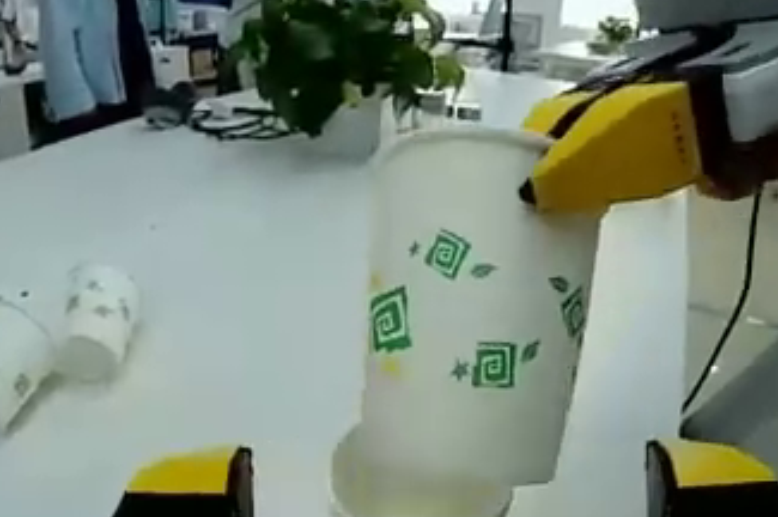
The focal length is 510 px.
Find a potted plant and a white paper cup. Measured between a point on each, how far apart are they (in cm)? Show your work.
Potted plant: pixel (329, 56), depth ≈ 69.5 cm
White paper cup: pixel (477, 278), depth ≈ 11.8 cm
Offset in the image plane ≈ 29.8 cm
Depth offset = 69.5 − 11.8 = 57.7 cm
Total distance = √(offset in the image plane² + depth offset²) = √(29.8² + 57.7²) = 64.9 cm
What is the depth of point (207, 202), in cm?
64.2
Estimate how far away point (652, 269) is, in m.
0.558
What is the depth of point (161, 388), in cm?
32.4
